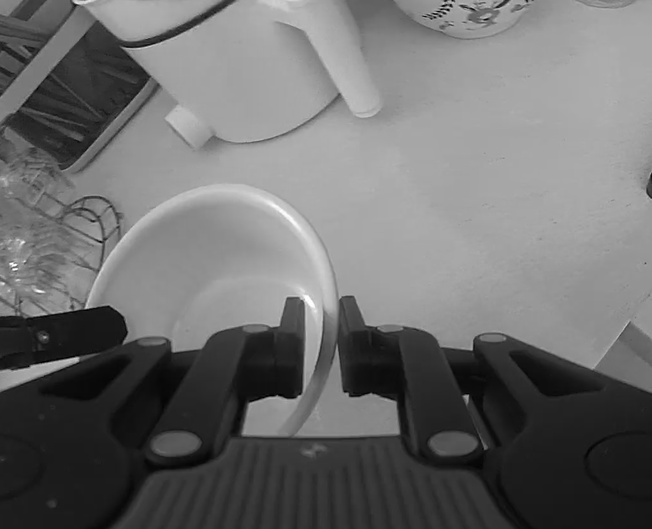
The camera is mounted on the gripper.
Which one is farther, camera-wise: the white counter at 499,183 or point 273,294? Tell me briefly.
I'd go with the white counter at 499,183.
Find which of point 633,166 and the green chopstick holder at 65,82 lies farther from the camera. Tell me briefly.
The green chopstick holder at 65,82 sits farther back.
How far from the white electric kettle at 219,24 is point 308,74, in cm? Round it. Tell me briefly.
About 8cm.
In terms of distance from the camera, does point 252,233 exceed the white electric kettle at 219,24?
No
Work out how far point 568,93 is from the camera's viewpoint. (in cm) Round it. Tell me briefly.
It's about 28cm away.
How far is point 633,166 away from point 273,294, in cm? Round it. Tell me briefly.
Somewhere around 23cm.
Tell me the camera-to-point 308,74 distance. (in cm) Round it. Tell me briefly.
Point 308,74 sits about 32cm away.
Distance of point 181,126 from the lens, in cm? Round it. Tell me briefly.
That's 36cm.
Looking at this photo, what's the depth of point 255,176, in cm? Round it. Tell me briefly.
I'd estimate 36cm.
